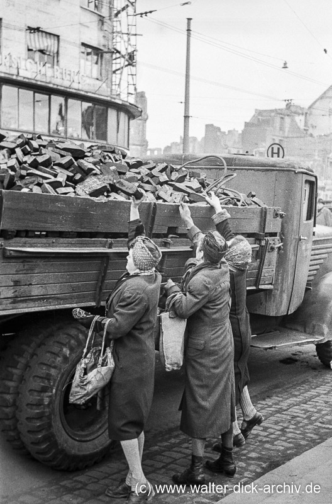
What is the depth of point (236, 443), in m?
5.027
